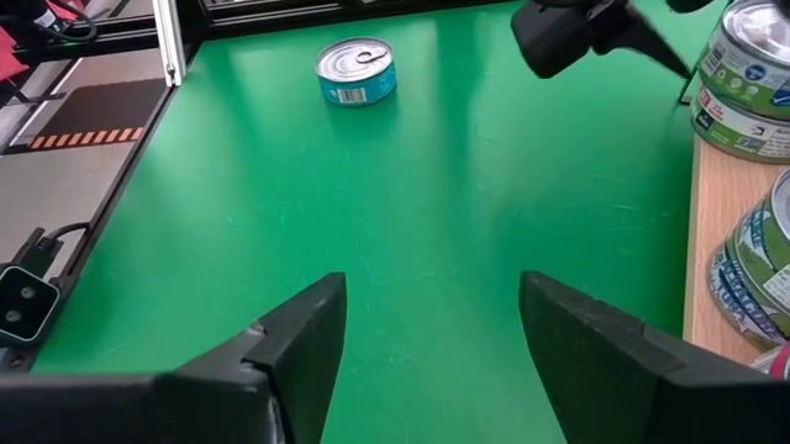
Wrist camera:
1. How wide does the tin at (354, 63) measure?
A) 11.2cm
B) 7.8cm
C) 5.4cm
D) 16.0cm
B
